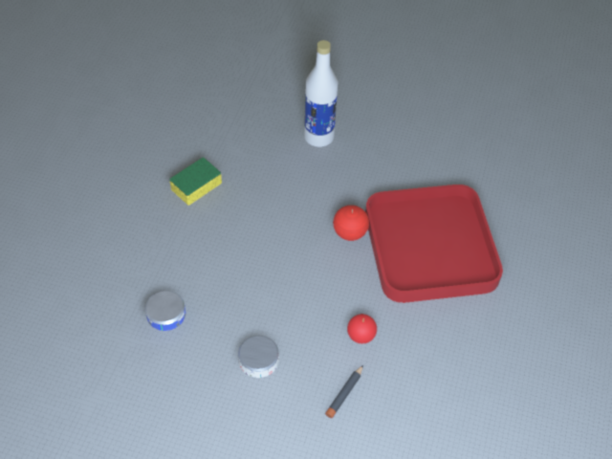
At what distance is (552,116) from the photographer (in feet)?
7.600

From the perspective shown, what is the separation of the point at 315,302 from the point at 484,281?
0.386 m

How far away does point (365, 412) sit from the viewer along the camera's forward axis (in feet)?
5.903

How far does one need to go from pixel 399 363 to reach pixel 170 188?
701 mm

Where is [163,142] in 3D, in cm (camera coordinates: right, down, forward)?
(-35.7, -22.0, 222.8)

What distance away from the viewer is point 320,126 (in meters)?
2.174

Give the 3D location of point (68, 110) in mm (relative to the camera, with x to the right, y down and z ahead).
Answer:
(-612, -307, 2285)

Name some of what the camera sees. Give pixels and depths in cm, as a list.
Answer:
- tray (432,244): 205.4 cm
- can (165,310): 189.2 cm

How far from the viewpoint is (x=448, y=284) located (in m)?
1.988

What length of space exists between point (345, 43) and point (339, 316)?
0.884 metres

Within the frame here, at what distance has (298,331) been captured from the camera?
1.909 metres

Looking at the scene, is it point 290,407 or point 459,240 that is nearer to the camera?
point 290,407

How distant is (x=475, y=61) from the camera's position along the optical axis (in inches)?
95.85

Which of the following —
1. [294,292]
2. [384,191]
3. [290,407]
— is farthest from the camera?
[384,191]

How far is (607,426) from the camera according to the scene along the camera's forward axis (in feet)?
5.885

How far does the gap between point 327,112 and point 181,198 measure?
40.8 cm

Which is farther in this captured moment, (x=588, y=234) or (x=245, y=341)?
(x=588, y=234)

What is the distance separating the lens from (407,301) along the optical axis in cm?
195.7
